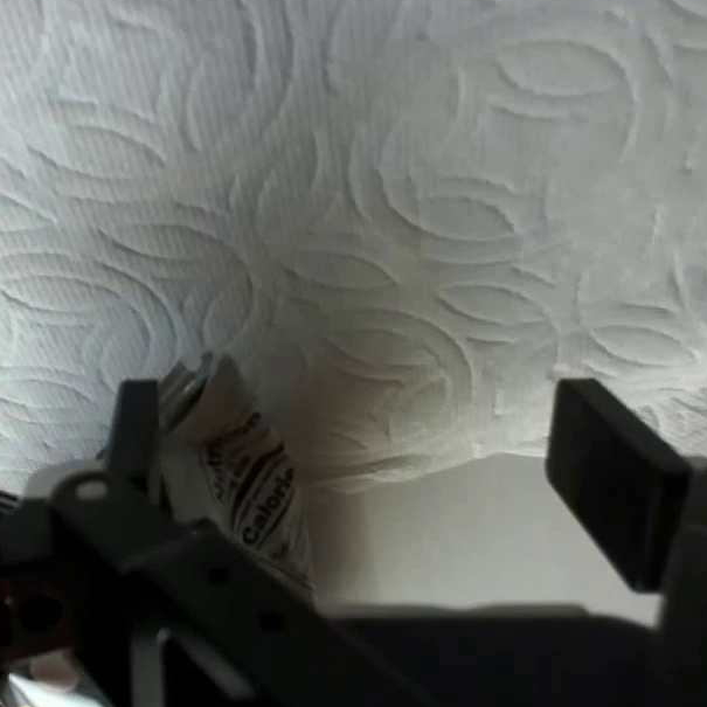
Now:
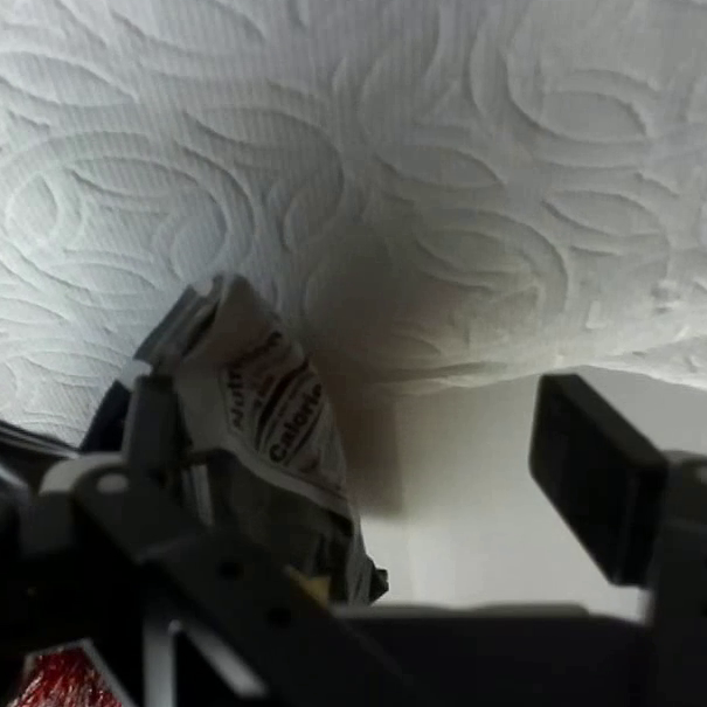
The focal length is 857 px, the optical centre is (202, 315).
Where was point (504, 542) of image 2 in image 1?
hidden
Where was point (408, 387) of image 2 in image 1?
[342, 484]
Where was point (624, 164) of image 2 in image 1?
[500, 259]
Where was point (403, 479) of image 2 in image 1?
[352, 574]
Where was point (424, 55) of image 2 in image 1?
[307, 171]
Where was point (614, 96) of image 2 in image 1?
[479, 199]
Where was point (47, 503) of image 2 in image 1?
on the gripper
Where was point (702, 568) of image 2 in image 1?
on the gripper
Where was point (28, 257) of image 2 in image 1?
out of view
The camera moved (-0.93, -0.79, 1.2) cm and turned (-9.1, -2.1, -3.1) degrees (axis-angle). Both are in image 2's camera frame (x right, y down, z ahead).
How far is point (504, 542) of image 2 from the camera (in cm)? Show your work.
In image 1: hidden, so can't triangulate
Depth by eye ≈ 31.3 cm
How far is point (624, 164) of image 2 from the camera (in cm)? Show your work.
In image 1: (500, 259)
Lens distortion: small
Without the rotation = (500, 259) rotated by (9.1, 2.1, 3.1) degrees = (549, 136)
Shift in x = 549 − 624 = -75 px
Pixels from centre = 549 − 202 = 347 px
Depth = (focal length × move right − pixels from centre × move ahead) ÷ shift = (857 × (-0.93) − 347 × 1.2) ÷ (-75) = (-797.01 − 416.4) ÷ (-75) = -1213.41 ÷ (-75) = 16.2 cm
